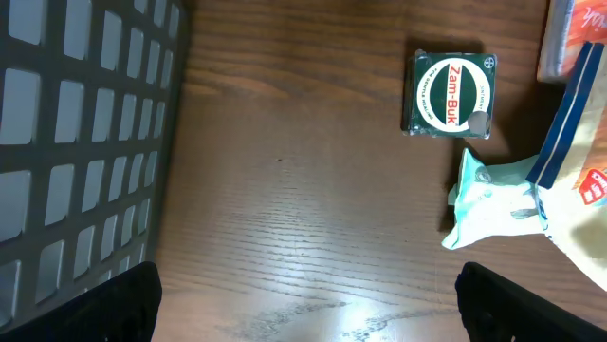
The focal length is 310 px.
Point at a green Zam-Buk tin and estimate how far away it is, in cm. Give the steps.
Position in the image: (450, 85)
Opposite edges: (447, 136), (451, 53)
Span in pixels = √((451 - 447)² + (136 - 53)²) = 83 px
Physical span ≈ 6.2 cm
Distance = focal length × physical span / span in pixels = 310 × 6.2 / 83 = 23.2 cm
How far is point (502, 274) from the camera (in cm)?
27.1
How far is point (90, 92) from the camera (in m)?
0.14
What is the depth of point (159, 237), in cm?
28.6
